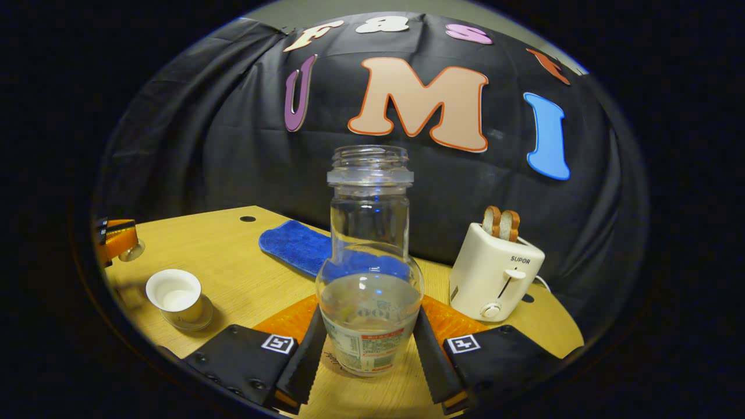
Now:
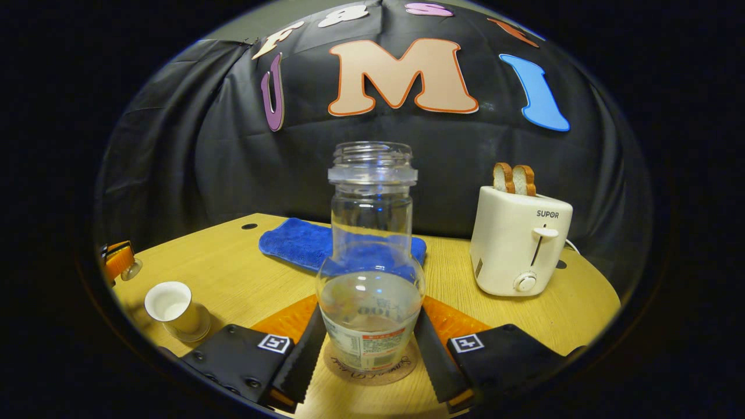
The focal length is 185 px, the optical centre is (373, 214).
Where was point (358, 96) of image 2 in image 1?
[378, 117]
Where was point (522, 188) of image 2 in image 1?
[506, 232]
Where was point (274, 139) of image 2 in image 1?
[288, 139]
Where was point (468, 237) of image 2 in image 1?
[450, 265]
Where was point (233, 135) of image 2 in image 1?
[248, 126]
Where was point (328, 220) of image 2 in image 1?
[327, 225]
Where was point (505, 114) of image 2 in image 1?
[511, 157]
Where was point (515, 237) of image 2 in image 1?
[489, 273]
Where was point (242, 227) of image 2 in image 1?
[240, 218]
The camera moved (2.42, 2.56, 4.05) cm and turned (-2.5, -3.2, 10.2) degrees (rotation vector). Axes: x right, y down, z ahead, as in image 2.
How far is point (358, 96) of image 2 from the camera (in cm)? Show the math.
Same point in image 1: (378, 117)
Lens distortion: too large to triangulate
Depth ≈ 38.3 cm
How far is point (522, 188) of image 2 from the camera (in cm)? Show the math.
Same point in image 1: (506, 232)
Lens distortion: too large to triangulate
Depth ≈ 23.2 cm
